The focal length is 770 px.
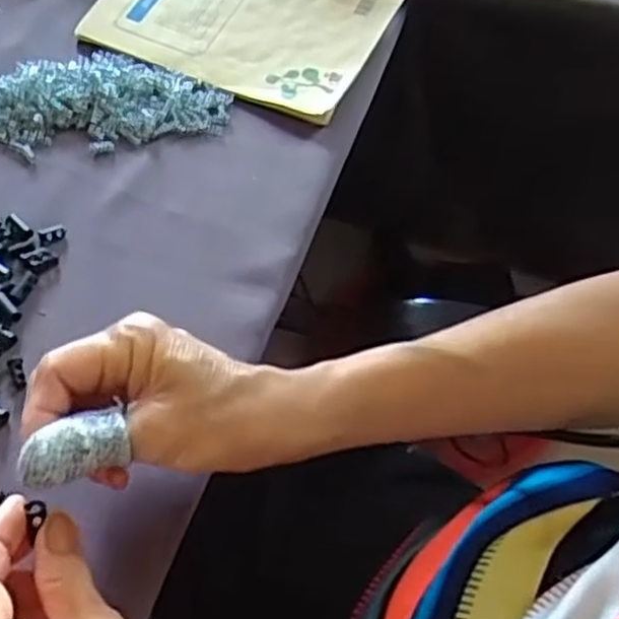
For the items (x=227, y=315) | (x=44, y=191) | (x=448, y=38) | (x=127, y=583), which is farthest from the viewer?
(x=448, y=38)

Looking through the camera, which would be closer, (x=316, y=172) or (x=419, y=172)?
(x=316, y=172)

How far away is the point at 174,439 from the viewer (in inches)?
11.98

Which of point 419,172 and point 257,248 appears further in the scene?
point 419,172

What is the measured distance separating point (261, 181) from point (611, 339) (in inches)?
8.65

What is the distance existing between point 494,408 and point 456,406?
0.020 metres

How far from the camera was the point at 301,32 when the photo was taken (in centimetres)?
55.0

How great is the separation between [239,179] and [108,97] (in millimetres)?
112

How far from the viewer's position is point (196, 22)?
55.5cm

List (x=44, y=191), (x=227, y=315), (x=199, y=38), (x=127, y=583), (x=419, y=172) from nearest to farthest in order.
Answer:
(x=127, y=583) < (x=227, y=315) < (x=44, y=191) < (x=199, y=38) < (x=419, y=172)

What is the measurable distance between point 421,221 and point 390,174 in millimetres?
81

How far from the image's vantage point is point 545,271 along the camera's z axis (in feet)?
2.981

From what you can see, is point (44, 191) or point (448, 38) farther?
point (448, 38)

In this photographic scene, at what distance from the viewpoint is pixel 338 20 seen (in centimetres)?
55.5

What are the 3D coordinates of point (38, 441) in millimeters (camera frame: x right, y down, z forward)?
(-103, 50, 288)

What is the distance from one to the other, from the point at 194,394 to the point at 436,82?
48.7cm

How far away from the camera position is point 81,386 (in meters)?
0.308

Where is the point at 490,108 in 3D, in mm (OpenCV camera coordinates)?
(165, -187, 727)

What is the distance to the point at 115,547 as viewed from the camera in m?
0.353

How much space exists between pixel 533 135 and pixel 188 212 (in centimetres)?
42.1

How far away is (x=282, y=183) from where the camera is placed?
48.8 cm

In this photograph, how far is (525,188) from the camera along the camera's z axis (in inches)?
32.32

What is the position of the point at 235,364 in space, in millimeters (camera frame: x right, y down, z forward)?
(-31, 22, 327)
